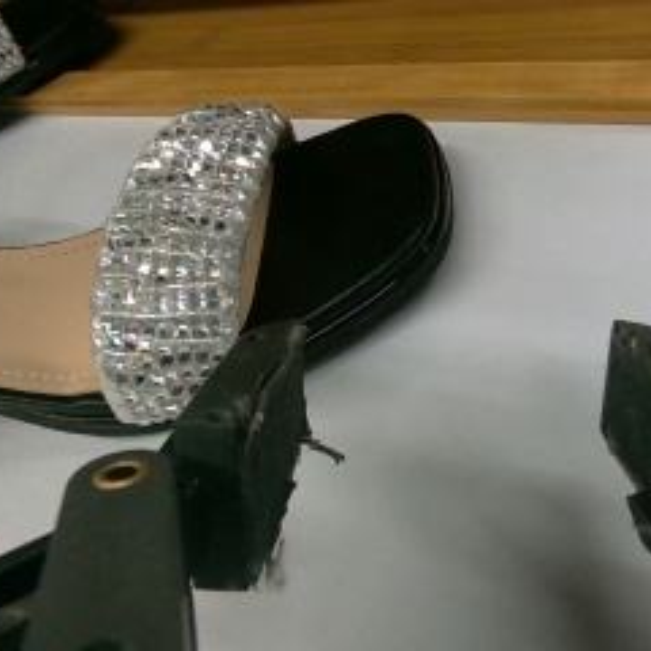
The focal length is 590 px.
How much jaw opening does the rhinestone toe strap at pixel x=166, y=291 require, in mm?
30 millimetres
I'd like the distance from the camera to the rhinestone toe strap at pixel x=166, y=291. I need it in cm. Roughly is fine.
12 centimetres
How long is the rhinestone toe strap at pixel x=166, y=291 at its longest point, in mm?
84 millimetres
